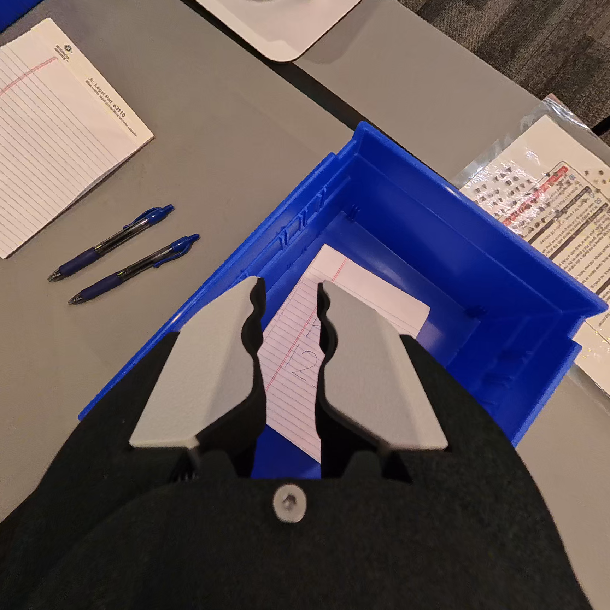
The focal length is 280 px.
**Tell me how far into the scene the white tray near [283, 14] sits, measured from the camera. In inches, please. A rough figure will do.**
~14 inches.

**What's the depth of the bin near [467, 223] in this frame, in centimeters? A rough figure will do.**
~22 centimeters.

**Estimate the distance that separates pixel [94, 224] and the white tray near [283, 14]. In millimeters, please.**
~335 millimeters.

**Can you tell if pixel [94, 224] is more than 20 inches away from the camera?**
No.

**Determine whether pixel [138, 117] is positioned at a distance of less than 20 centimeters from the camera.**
No.

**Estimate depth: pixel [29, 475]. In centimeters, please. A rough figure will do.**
~25 centimeters.

